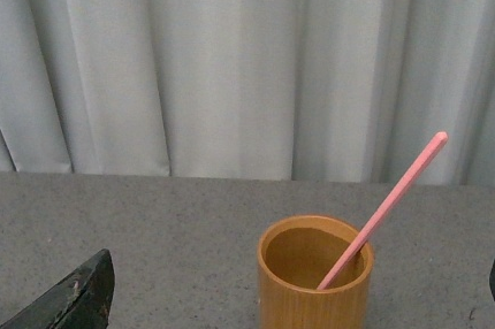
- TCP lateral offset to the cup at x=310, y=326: 0.028 m right
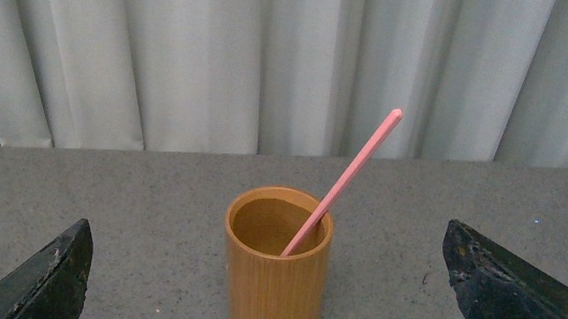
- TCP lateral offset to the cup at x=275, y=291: 0.029 m right
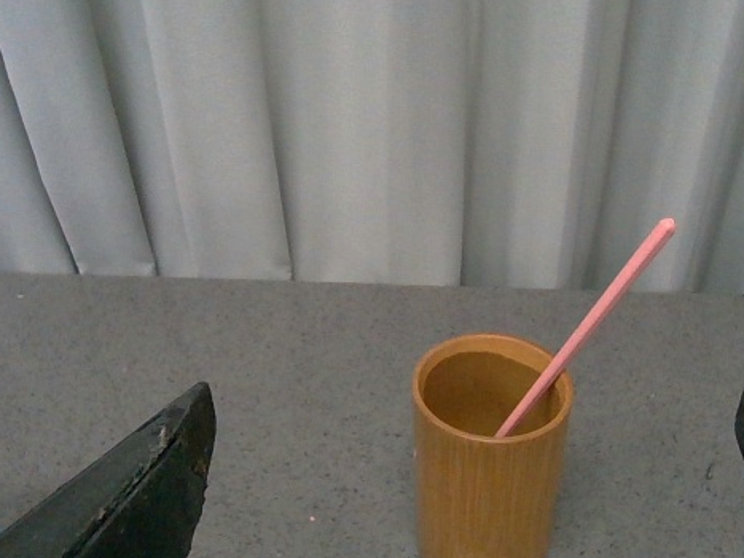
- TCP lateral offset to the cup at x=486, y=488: 0.028 m right
